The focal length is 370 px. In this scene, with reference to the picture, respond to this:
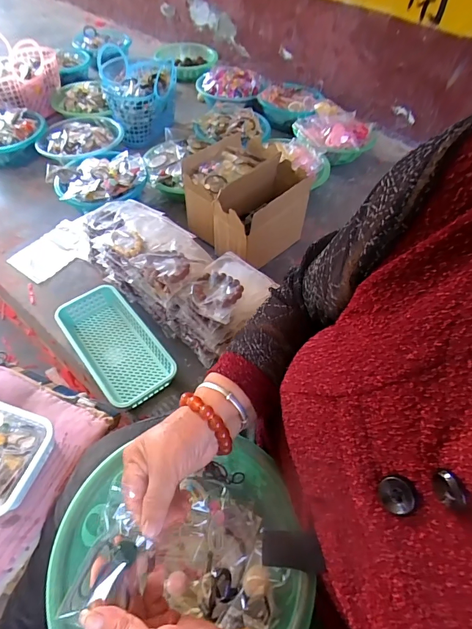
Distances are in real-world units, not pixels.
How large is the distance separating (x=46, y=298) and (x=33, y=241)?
18.0cm

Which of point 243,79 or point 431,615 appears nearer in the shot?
point 431,615

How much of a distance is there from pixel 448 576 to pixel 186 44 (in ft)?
6.093

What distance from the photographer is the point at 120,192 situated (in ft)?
3.072

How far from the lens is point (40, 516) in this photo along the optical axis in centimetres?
49.2

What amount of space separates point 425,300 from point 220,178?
2.203 ft

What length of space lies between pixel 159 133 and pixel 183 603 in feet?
3.923

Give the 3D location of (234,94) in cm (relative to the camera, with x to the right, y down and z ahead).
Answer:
(-0.5, -75.0, 127.2)

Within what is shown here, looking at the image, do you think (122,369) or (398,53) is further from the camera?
(398,53)

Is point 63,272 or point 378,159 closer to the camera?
point 63,272

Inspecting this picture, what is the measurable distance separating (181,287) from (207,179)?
0.934 ft

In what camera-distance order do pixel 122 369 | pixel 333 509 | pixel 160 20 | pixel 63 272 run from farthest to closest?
pixel 160 20 > pixel 63 272 > pixel 122 369 > pixel 333 509

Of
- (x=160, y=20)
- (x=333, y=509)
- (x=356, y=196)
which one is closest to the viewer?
(x=333, y=509)

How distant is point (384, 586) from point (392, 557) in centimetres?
2.1

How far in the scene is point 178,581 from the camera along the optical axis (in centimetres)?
37.9

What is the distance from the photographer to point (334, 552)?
0.262m

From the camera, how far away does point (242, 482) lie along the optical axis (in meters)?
0.427

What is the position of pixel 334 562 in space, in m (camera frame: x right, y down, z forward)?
(0.069, 0.174, 0.262)

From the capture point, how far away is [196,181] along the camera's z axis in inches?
32.25

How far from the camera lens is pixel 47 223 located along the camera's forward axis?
0.951 m

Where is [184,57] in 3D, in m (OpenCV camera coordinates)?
(-0.218, -1.096, 1.589)

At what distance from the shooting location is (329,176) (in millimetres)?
1038

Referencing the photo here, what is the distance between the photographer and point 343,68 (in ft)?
3.924
